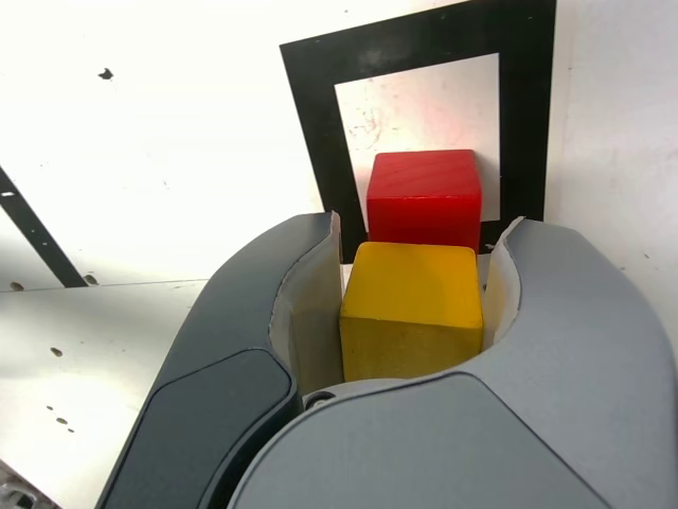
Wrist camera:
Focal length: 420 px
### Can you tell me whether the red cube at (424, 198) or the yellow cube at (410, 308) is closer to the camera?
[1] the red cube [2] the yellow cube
2

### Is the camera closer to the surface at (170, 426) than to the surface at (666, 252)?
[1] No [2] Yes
2

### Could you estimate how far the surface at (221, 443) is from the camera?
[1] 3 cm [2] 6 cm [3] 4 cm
2

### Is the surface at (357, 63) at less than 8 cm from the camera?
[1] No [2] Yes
1

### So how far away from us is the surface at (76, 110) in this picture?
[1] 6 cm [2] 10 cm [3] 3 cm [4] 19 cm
4

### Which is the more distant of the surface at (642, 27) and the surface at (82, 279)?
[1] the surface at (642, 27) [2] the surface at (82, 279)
2

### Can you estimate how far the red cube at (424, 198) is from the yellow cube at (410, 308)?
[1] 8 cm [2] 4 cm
2

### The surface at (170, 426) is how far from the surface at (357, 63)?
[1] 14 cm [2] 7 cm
1

